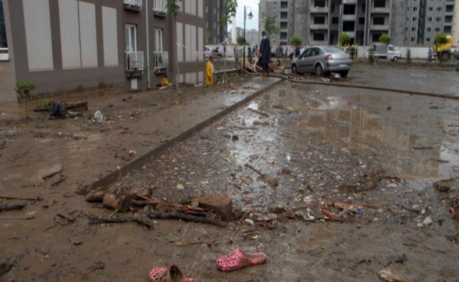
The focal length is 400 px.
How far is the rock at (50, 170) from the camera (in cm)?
494.1
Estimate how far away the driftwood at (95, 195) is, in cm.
420.3
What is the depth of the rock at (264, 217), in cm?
412.9
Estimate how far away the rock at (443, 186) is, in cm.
502.3
